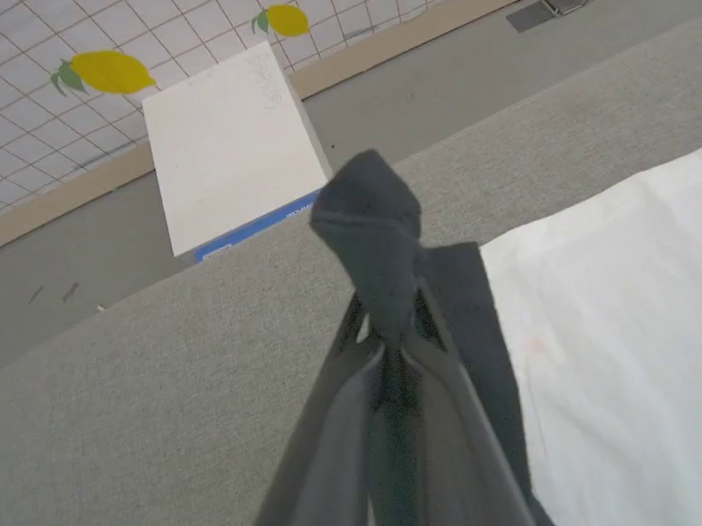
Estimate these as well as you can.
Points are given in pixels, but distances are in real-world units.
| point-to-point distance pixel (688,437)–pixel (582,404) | 4.6 centimetres |
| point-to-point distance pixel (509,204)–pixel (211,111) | 53.9 centimetres |
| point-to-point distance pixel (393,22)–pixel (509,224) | 61.6 centimetres |
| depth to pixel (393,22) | 72.1 centimetres |
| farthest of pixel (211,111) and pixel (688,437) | pixel (211,111) |
